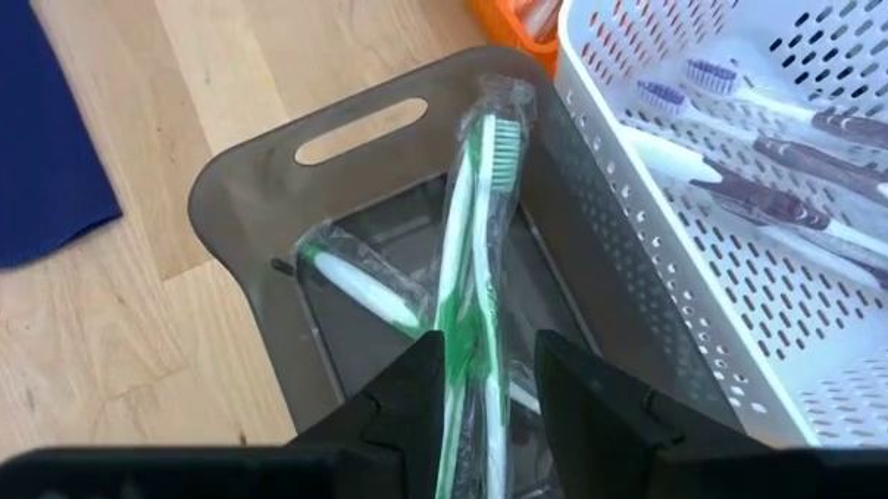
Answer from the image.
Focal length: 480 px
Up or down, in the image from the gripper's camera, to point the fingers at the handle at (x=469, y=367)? Down.
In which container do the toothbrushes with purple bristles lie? In the white perforated basket.
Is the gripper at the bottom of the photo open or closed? The gripper is open.
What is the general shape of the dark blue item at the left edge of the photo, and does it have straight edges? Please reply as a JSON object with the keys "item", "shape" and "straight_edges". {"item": "dark blue item", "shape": "flat, with a visible corner", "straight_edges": true}
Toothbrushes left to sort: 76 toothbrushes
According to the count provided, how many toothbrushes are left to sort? 76 toothbrushes.
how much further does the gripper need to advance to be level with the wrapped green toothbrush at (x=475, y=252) 9.3cm.
